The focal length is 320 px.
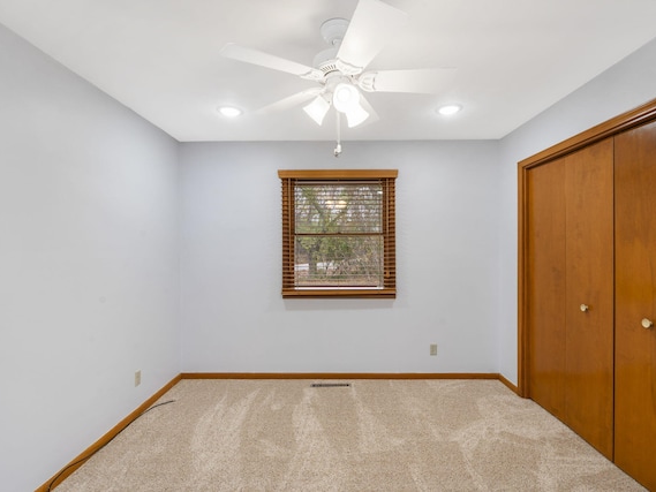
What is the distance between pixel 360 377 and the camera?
10.8 feet

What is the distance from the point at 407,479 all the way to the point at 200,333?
7.83 feet

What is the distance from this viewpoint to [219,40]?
5.48ft

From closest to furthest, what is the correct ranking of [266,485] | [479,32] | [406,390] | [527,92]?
[479,32], [266,485], [527,92], [406,390]

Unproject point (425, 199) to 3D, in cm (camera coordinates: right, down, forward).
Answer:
(102, -47, 327)

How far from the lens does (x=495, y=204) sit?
3.23 metres

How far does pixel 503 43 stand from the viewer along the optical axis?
165 cm

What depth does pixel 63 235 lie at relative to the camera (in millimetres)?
1983

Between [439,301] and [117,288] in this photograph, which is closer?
[117,288]

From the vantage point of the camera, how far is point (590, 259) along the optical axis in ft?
6.90

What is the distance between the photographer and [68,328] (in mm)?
2006

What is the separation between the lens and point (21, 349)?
170 cm

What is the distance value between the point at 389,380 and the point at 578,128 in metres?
2.67

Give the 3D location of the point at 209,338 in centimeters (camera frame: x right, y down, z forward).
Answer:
(-123, 96, 337)

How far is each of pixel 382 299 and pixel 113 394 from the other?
7.78 ft

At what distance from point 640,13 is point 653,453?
2238 mm

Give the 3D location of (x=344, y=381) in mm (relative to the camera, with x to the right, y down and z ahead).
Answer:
(168, 1368, 3213)

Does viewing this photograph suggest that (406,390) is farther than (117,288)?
Yes

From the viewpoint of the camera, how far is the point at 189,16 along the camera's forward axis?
1498 millimetres

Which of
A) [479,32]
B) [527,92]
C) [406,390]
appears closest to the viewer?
[479,32]

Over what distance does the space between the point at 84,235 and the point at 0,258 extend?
55 centimetres

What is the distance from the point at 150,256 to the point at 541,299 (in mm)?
3385

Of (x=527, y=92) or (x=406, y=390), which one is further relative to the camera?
(x=406, y=390)
